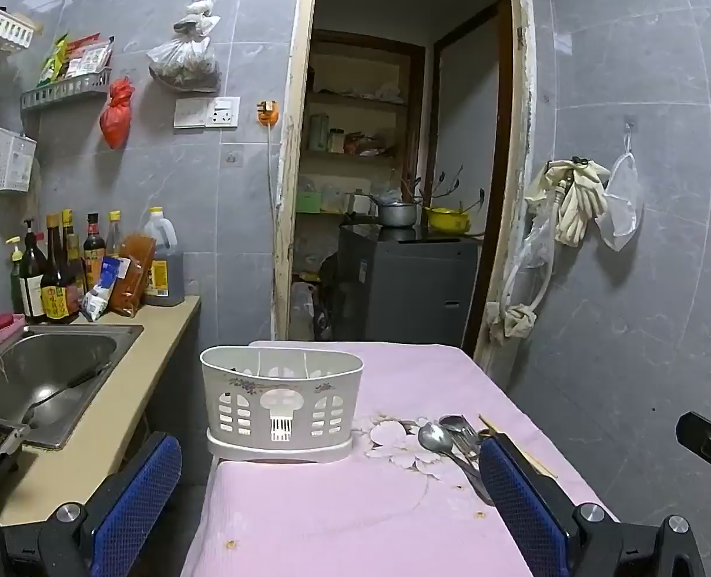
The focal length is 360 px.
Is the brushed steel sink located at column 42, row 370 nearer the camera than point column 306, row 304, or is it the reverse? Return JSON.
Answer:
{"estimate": "brushed steel sink located at column 42, row 370"}
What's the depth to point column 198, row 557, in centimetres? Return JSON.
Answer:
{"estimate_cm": 24.8}
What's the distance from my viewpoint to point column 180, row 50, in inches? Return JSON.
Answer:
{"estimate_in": 26.3}
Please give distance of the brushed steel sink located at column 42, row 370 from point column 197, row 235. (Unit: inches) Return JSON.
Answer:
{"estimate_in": 21.1}
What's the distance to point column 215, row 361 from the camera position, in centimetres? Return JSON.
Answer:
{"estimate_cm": 40.2}
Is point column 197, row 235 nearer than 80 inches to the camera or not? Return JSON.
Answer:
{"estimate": true}
